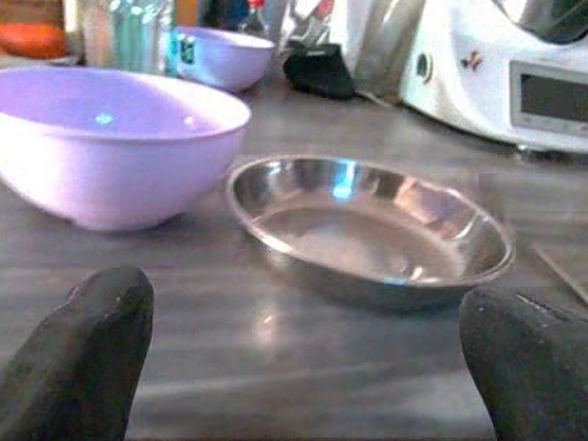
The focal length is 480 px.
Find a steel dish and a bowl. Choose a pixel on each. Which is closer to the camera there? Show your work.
Steel dish: pixel (371, 226), depth ≈ 29.4 cm
Bowl: pixel (100, 139), depth ≈ 18.5 cm
Depths: 18.5 < 29.4
Closer to the camera: bowl
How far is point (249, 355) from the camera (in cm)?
18.8
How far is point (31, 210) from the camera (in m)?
0.257
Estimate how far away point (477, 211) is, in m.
0.283
